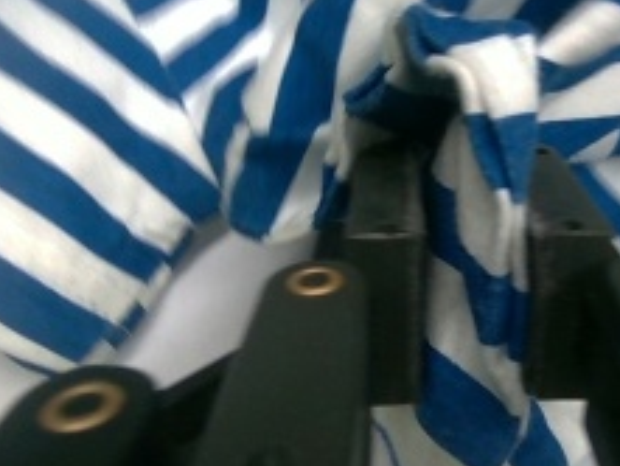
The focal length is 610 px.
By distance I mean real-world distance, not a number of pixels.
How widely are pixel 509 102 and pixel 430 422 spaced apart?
1.84 inches

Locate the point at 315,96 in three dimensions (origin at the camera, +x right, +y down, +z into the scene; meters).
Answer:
(0.001, -0.022, 0.098)

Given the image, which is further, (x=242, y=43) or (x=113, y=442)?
(x=242, y=43)

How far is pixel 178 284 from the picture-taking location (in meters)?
0.128

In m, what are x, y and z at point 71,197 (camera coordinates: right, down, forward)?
(-0.045, -0.007, 0.129)

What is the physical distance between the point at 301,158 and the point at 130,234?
0.144ft

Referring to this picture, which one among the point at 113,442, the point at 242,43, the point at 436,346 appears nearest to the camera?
the point at 113,442

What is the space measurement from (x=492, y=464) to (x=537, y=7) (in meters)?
0.073

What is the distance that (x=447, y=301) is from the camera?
0.278 ft

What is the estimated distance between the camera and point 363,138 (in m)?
0.098

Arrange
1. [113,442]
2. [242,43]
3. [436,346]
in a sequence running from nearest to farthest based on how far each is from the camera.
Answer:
[113,442] → [436,346] → [242,43]

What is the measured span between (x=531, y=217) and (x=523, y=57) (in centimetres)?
2.2

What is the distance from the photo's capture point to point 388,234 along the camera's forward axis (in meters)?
0.078

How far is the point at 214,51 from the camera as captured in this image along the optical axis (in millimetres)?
142

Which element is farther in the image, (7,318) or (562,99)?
(7,318)

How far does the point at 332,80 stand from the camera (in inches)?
3.76

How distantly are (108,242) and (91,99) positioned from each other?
0.032m

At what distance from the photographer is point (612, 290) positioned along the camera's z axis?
0.221 ft

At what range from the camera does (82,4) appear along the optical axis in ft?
0.482

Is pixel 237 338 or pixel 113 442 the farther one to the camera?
pixel 237 338

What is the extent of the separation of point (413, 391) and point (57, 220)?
81 millimetres

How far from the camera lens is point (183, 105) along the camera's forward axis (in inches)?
5.36

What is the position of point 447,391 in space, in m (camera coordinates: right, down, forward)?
(0.020, 0.023, 0.084)
